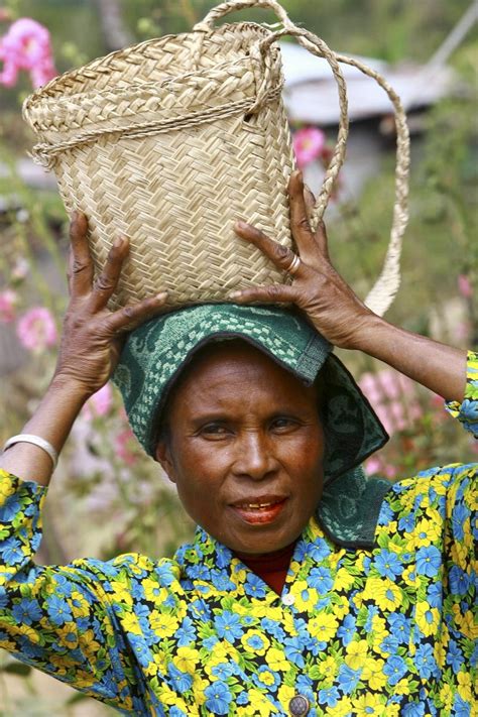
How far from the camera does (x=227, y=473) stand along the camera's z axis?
406cm

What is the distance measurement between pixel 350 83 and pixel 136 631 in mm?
10221

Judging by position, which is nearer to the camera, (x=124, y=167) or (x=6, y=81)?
(x=124, y=167)

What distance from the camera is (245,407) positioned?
4.07 metres

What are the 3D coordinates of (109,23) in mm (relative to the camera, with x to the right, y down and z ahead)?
(-981, -2535, 15582)

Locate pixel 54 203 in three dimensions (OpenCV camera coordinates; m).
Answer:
(-0.83, -0.70, 9.26)

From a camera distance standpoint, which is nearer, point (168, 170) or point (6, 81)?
point (168, 170)

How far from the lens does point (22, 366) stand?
40.1ft

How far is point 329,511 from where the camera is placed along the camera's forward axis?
14.5 feet

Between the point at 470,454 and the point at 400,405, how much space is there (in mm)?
348

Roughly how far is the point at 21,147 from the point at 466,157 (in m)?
4.36

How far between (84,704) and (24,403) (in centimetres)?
322

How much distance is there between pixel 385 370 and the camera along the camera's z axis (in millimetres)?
8921

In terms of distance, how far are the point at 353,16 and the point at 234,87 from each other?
13889 millimetres

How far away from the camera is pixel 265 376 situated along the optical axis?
4106 mm

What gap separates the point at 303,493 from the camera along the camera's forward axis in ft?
13.4

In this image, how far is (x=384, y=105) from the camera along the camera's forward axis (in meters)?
14.3

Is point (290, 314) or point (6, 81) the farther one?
point (6, 81)

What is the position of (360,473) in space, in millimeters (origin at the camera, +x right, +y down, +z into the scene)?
(269, 254, 4555)

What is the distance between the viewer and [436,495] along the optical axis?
168 inches

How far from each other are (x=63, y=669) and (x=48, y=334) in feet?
11.4
